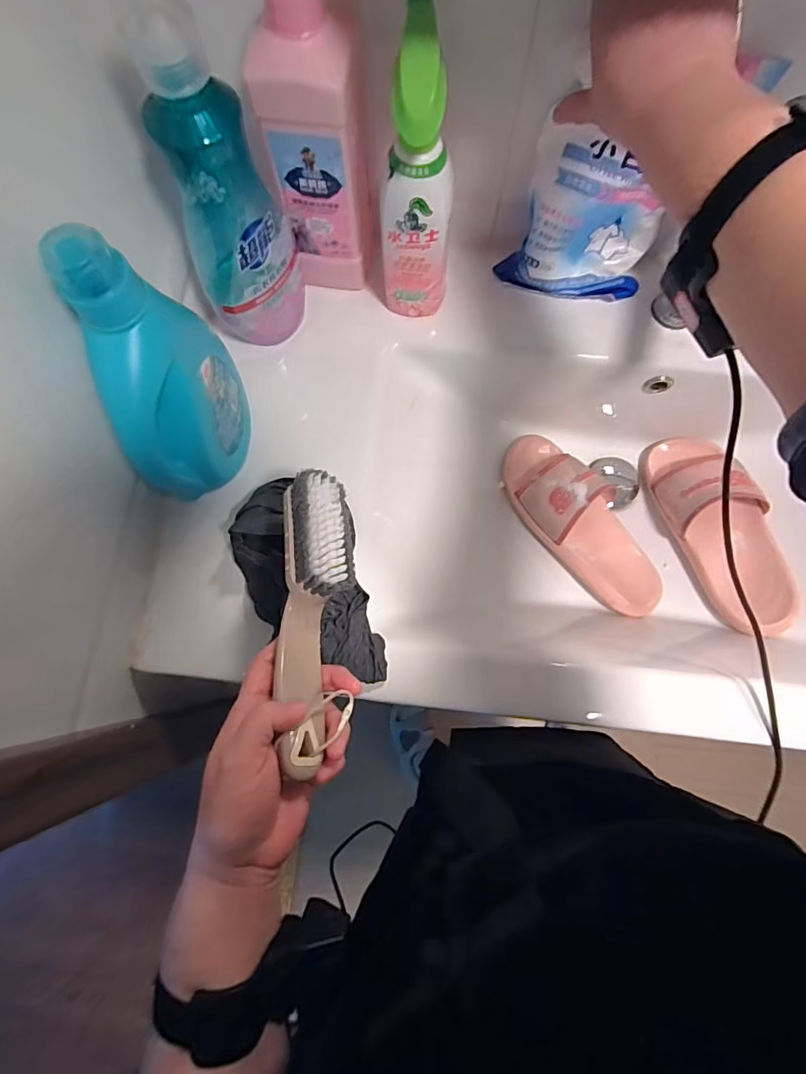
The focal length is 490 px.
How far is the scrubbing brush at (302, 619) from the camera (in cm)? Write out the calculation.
Opposite edges: (323, 472), (304, 782)
Actual size parallel to the image plane ≈ 21.4 cm
Apparent size = √((323 − 304)² + (782 − 472)²) = 311 px
Distance from the camera = focal length × actual size / apparent size = 490 × 21.4 / 311 = 33.7 cm
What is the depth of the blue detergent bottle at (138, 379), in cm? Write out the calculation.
Opposite edges: (78, 223), (194, 500)
Actual size parallel to the image plane ≈ 23.5 cm
Apparent size = √((194 − 78)² + (500 − 223)²) = 300 px
Distance from the camera = focal length × actual size / apparent size = 490 × 23.5 / 300 = 38.4 cm
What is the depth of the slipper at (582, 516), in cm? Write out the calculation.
Opposite edges: (509, 444), (657, 605)
Actual size parallel to the image plane ≈ 26.3 cm
Apparent size = √((657 − 509)² + (605 − 444)²) = 219 px
Distance from the camera = focal length × actual size / apparent size = 490 × 26.3 / 219 = 58.8 cm
